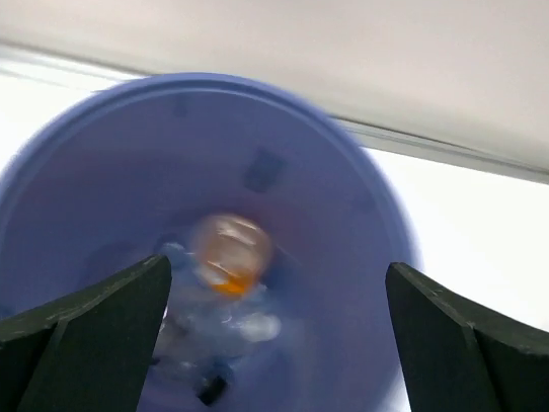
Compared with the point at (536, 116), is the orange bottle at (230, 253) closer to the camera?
yep
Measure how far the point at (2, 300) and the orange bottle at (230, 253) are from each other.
0.199 m
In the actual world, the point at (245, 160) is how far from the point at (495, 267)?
0.485 m
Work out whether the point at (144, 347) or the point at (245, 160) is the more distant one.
the point at (245, 160)
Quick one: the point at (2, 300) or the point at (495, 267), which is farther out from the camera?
the point at (495, 267)
